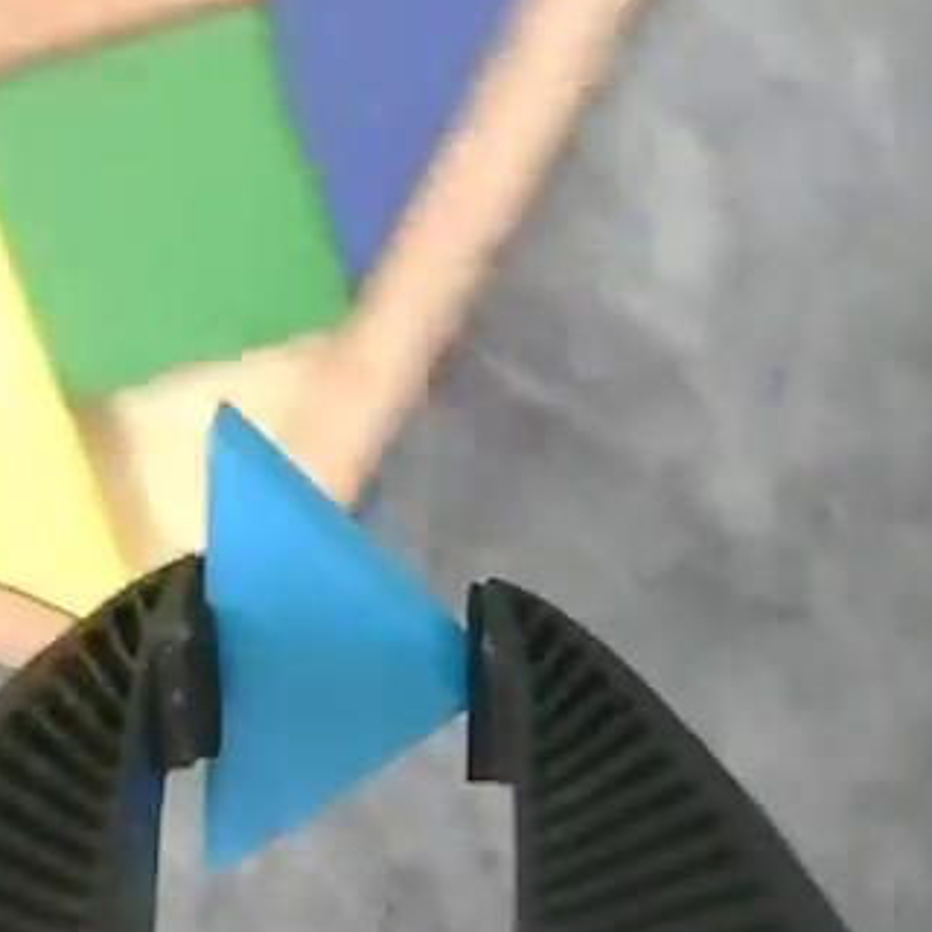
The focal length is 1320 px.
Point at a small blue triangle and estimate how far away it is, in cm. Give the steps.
Location: (339, 656)
Edge pixels: (216, 637), (461, 637)
Size in pixels = 461 - 216 = 245 px
Physical size ≈ 2.3 cm
Depth = focal length · physical size / size in pixels = 1320 · 2.3 / 245 = 12.4 cm
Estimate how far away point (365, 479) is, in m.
0.171
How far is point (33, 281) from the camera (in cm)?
15.8
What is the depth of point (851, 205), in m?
0.170
